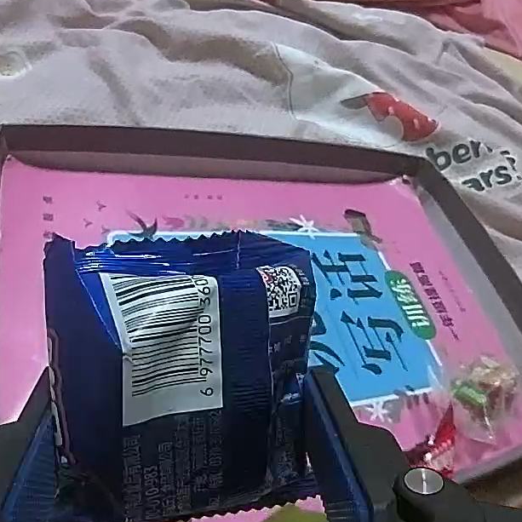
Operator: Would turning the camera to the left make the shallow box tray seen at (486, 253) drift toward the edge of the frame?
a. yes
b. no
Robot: a. yes
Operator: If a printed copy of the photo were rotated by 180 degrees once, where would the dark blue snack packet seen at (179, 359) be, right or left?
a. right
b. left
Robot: a. right
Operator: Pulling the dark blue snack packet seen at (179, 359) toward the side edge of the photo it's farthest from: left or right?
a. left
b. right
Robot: b. right
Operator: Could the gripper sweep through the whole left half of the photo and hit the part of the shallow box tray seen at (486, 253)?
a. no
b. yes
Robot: a. no
